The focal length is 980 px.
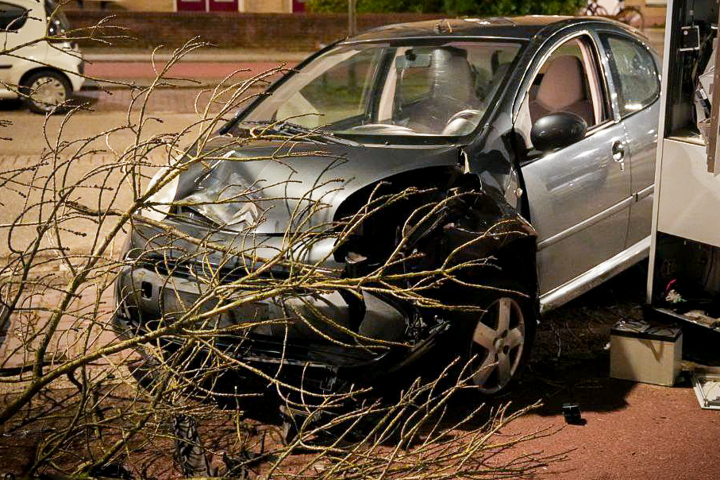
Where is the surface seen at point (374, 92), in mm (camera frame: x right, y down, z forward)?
(93, -956, 6351)

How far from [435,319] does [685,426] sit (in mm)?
1407

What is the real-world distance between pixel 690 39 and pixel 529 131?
1.12 meters

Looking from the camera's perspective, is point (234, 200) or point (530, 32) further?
point (530, 32)

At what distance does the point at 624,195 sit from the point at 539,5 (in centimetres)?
1452

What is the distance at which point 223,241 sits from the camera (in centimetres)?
488

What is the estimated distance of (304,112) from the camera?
6.20 metres

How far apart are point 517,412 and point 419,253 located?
870 millimetres

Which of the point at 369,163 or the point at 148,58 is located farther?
the point at 148,58

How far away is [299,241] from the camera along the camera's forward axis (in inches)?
169

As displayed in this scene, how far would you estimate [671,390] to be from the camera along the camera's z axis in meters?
5.30

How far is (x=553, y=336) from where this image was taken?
606cm

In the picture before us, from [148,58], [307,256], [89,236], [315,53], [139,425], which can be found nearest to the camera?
[139,425]

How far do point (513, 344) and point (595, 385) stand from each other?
61cm

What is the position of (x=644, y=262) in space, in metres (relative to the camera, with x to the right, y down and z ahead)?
(2.04, 0.16, 6.95)

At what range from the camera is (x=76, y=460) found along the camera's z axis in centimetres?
461

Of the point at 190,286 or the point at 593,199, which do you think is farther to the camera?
the point at 593,199

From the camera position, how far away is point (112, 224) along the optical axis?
28.5 ft

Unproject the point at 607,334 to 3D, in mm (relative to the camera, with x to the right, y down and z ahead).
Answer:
(1557, 592, 6126)

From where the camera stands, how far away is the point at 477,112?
17.9ft

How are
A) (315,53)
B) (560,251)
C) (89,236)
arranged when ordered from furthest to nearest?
(89,236), (315,53), (560,251)

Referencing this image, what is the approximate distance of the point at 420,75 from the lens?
6.05m

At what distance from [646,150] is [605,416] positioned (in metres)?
1.94
